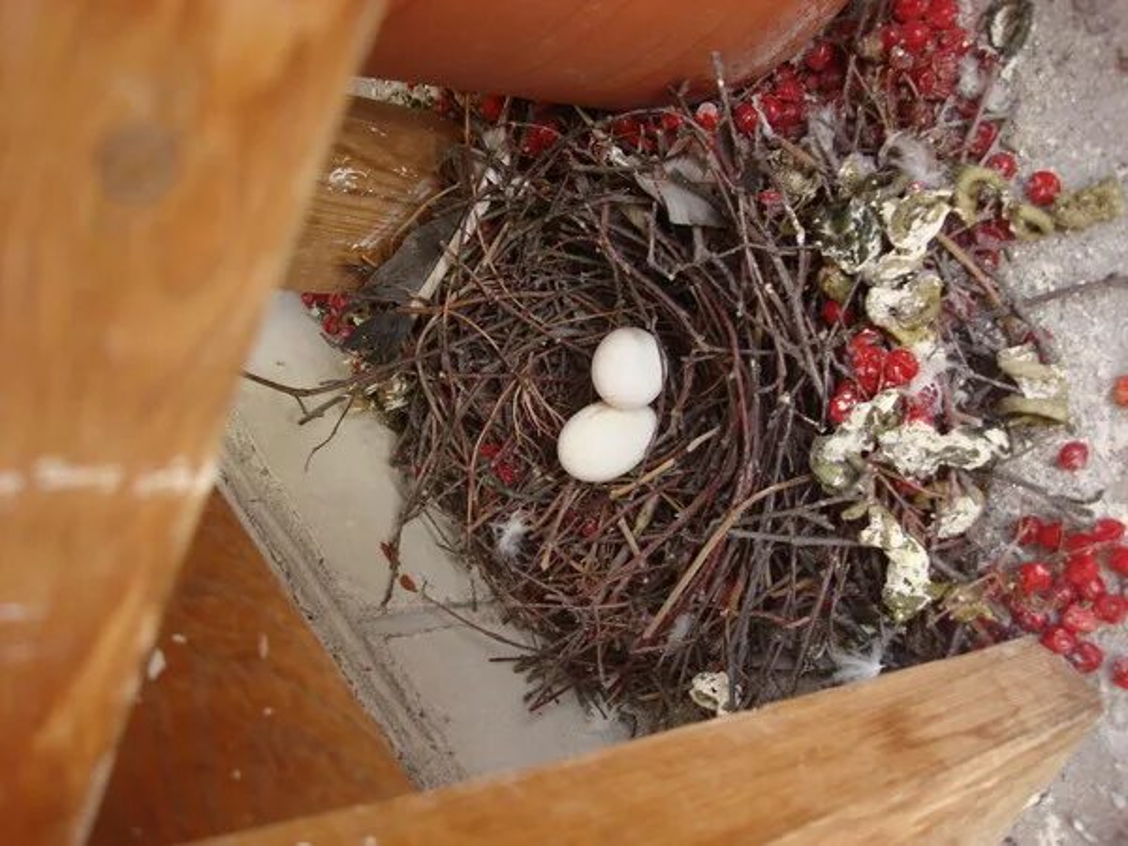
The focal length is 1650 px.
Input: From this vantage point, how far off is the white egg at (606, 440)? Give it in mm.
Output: 616 mm.
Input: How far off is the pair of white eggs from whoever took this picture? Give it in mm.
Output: 619 mm.
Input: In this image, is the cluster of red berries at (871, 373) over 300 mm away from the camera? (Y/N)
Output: Y.
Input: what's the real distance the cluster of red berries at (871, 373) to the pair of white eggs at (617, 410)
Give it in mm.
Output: 102 mm.
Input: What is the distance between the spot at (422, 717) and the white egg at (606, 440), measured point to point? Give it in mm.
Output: 126 mm.
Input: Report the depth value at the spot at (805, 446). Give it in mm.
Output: 593 mm.
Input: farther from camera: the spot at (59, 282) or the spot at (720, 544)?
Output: The spot at (720, 544).
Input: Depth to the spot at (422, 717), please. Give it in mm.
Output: 626 mm.
